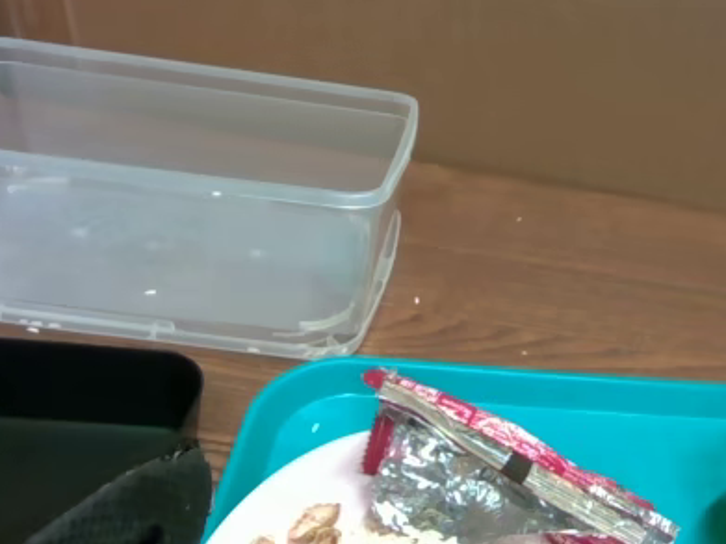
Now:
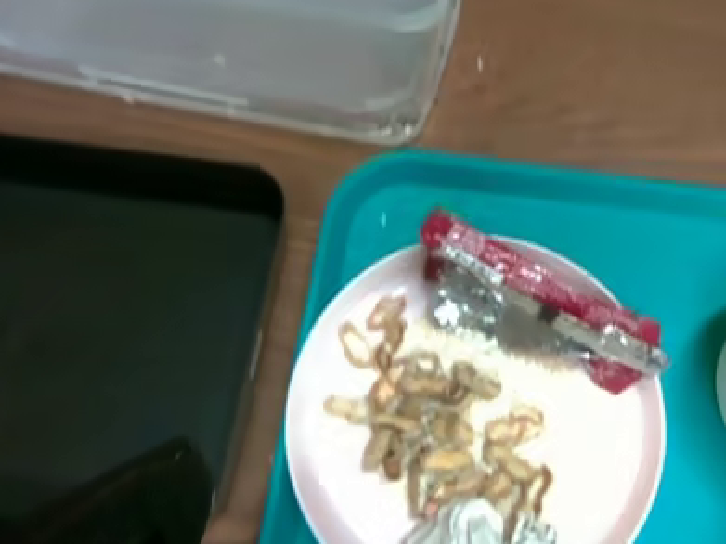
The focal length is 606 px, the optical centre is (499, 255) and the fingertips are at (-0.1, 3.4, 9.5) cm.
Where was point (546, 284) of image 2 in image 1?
[513, 438]
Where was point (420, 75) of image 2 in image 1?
[362, 272]
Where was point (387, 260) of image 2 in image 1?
[318, 452]
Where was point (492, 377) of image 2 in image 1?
out of view
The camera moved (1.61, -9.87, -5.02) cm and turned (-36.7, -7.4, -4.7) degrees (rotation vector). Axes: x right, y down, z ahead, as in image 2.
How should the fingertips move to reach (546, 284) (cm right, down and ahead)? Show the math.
Same point in image 1: (513, 438)
Lens distortion: small
With the camera's turn undone = (513, 438) rotated by (36.7, 7.4, 4.7) degrees = (597, 39)
Shift in y = 39 - 284 = -245 px
Pixels from centre = 39 - 255 = -216 px
Depth = (focal length * move down - pixels from centre * move ahead) / shift = (606 * (-9.87) - (-216) * (-5.02)) / (-245) = (-5981.22 - 1084.32) / (-245) = -7065.54 / (-245) = 28.8 cm
Right of the camera = (x - centre x) * depth / focal length = (546 - 499) * 28.8 / 606 = 2.2 cm
Down from the camera = (y - centre y) * depth / focal length = (284 - 255) * 28.8 / 606 = 1.4 cm
Offset = (right, down, depth) - fingertips = (2.2, 1.4, 28.8) - (-0.1, 3.4, 9.5) = (2.3, -2.0, 19.3) cm
Would the fingertips close on that exact spot? no
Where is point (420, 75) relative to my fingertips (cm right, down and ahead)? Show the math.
Same point in image 1: (362, 272)
Lens distortion: small
With the camera's turn undone = (362, 272) rotated by (36.7, 7.4, 4.7) degrees = (441, -177)
Shift in y = -177 - 75 = -252 px
Pixels from centre = -177 - 255 = -432 px
Depth = (focal length * move down - pixels from centre * move ahead) / shift = (606 * (-9.87) - (-432) * (-5.02)) / (-252) = (-5981.22 - 2168.64) / (-252) = -8149.86 / (-252) = 32.3 cm
Right of the camera = (x - centre x) * depth / focal length = (420 - 499) * 32.3 / 606 = -4.2 cm
Down from the camera = (y - centre y) * depth / focal length = (75 - 255) * 32.3 / 606 = -9.6 cm
Offset = (right, down, depth) - fingertips = (-4.2, -9.6, 32.3) - (-0.1, 3.4, 9.5) = (-4.1, -13.0, 22.8) cm
Would the fingertips close on that exact spot? no
